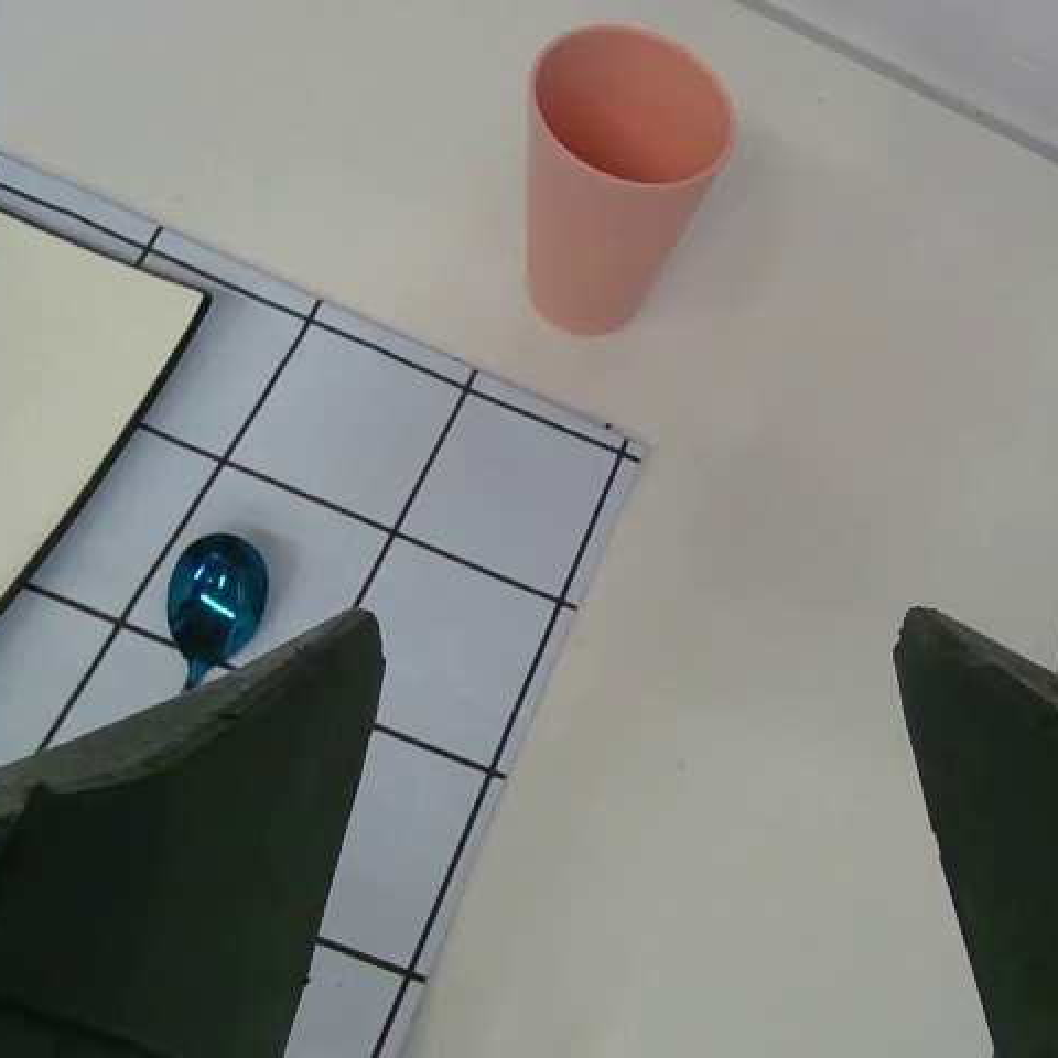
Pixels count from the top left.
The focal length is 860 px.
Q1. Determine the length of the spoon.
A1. 52mm

